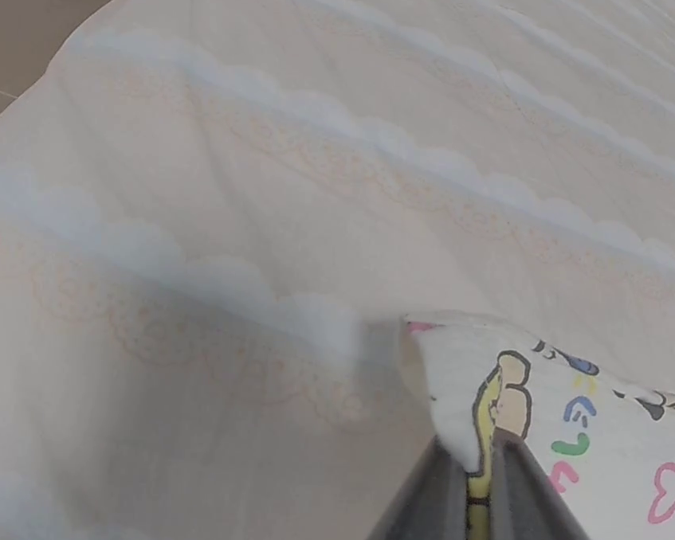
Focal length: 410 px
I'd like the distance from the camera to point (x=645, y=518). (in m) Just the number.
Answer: 0.087
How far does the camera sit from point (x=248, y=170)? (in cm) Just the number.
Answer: 14.1
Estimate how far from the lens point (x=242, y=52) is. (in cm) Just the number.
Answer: 16.4
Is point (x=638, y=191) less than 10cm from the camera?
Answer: No
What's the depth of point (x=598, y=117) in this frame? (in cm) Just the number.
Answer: 19.4
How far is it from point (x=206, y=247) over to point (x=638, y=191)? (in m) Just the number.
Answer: 0.201
